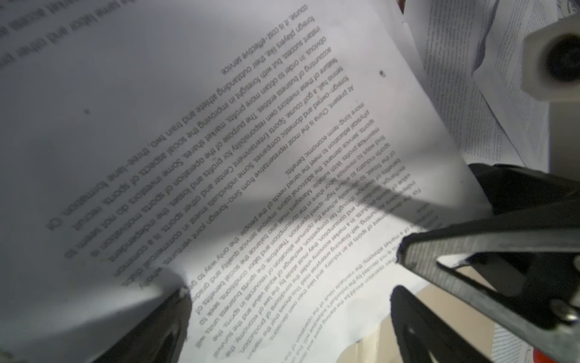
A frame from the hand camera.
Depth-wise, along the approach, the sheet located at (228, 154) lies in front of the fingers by 3.2 cm.
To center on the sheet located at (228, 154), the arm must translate left.
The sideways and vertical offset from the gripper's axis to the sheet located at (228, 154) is 2.8 cm left and 5.5 cm up.
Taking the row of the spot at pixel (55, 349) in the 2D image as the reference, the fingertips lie above it.
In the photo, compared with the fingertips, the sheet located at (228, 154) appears higher.
